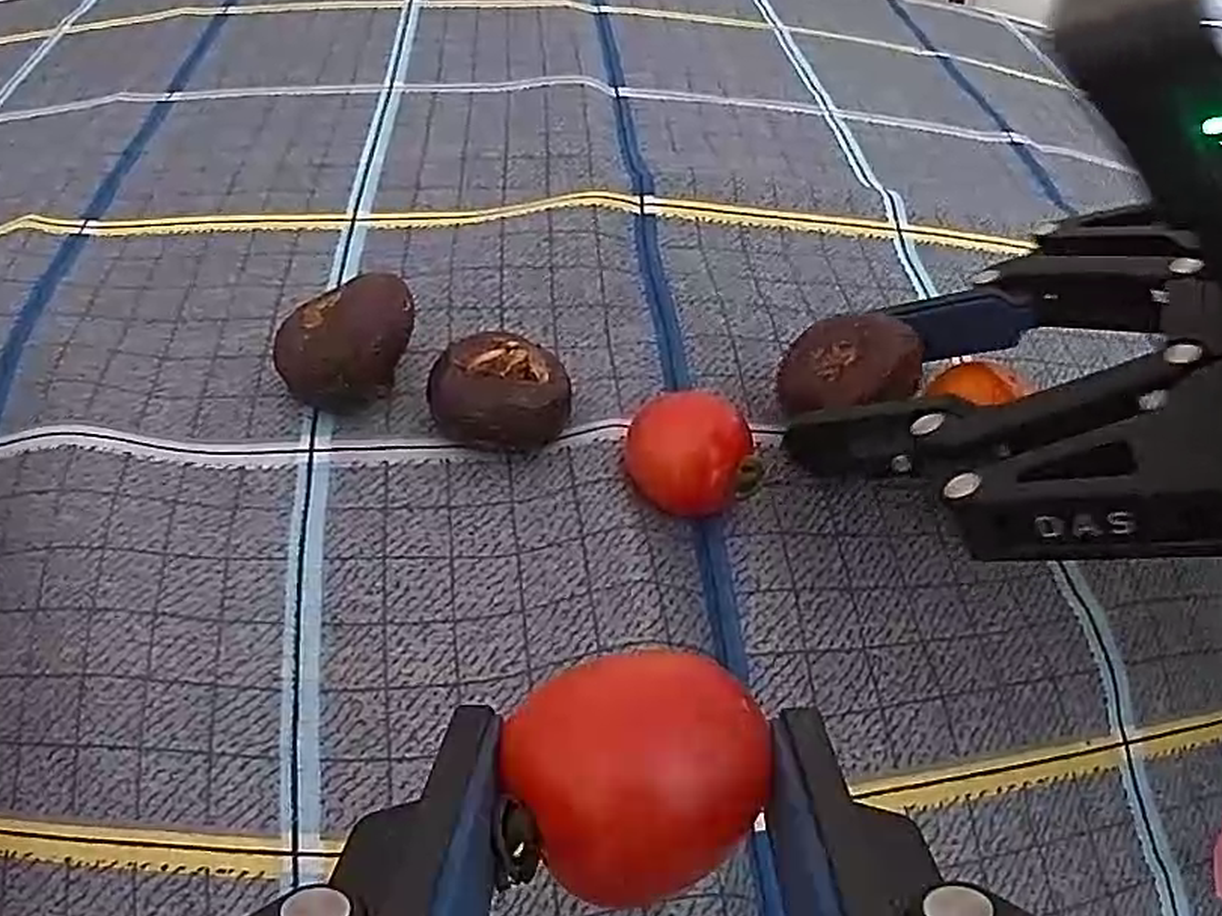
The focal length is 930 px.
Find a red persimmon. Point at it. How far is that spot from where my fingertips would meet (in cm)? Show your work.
Where the fingertips would meet: pixel (637, 739), depth ≈ 13.1 cm
Red persimmon: pixel (633, 779), depth ≈ 10.4 cm
Forward = object depth - fingertip depth = 10.4 - 13.1 = -2.7 cm
Right of the fingertips ≈ 0.0 cm
Down from the fingertips ≈ -0.2 cm
Distance = √(forward² + right² + down²) = √((-2.7)² + 0.0² + (-0.2)²) = 2.7 cm
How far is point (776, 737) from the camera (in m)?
0.11
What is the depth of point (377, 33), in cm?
41.1
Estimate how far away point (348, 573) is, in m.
0.21
